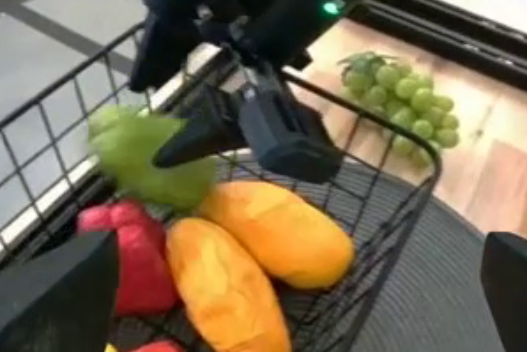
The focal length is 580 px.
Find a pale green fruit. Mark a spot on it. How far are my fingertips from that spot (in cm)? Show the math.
Where the fingertips would meet: pixel (315, 259), depth ≈ 11.0 cm
Pale green fruit: pixel (140, 153), depth ≈ 36.4 cm
Ahead = object depth - fingertip depth = 36.4 - 11.0 = 25.4 cm
Right of the fingertips ≈ -8.7 cm
Down from the fingertips ≈ -2.3 cm
Total distance = sqrt(ahead^2 + right^2 + down^2) = sqrt(25.4^2 + (-8.7)^2 + (-2.3)^2) = 26.9 cm
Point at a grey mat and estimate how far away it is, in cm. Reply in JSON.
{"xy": [469, 349], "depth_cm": 38.7}
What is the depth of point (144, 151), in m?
0.364
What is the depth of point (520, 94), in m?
0.583
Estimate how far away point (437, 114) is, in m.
0.487
